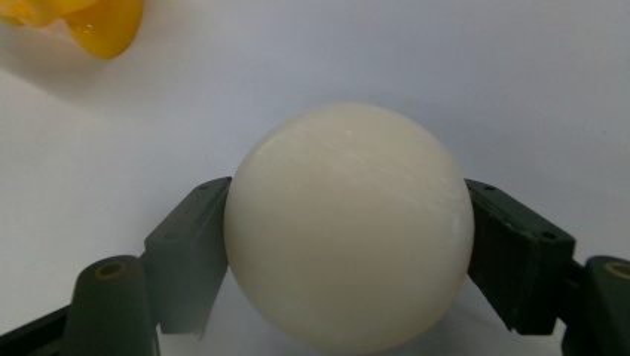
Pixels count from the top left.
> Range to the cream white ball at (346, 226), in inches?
2.9 in
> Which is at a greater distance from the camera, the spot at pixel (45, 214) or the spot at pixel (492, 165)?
the spot at pixel (45, 214)
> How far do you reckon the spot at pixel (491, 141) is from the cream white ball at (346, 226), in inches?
3.5 in
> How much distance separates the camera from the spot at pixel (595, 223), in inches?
4.7 in
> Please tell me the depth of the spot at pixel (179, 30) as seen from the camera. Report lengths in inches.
6.4 in
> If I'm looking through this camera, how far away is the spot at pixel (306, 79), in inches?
5.8 in
